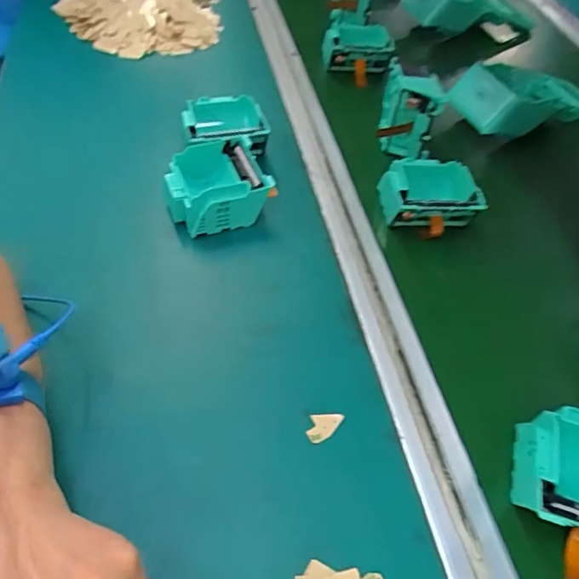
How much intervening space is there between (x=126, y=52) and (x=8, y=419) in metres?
0.52

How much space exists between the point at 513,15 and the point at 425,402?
0.65 m

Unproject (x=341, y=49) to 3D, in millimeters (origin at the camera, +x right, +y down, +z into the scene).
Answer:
(62, -284, 615)

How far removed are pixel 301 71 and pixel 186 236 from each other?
0.30 m

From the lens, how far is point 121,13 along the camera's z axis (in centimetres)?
67.7

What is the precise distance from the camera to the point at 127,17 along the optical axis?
670mm

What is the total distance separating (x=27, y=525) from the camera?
211 mm

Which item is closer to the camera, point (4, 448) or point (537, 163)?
point (4, 448)

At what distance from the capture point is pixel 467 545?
293 mm

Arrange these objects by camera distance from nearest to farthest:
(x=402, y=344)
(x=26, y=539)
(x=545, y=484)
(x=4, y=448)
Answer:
1. (x=26, y=539)
2. (x=4, y=448)
3. (x=545, y=484)
4. (x=402, y=344)

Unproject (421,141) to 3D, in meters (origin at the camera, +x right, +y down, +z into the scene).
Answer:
(0.130, -0.145, 0.510)

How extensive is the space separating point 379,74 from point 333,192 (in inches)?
9.89

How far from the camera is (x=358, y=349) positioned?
37.3 centimetres

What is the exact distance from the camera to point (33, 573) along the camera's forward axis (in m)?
0.19

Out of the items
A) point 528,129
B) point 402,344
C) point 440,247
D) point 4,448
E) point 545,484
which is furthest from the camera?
point 528,129

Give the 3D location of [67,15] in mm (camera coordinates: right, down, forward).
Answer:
(-285, -352, 669)

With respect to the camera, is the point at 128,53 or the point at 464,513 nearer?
the point at 464,513

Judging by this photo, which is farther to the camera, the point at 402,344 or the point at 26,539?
the point at 402,344

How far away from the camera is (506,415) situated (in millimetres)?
398

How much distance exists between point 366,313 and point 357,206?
0.11m

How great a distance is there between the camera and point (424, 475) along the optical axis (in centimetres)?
31.6

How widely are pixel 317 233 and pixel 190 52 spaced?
344 millimetres

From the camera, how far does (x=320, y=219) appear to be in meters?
0.46
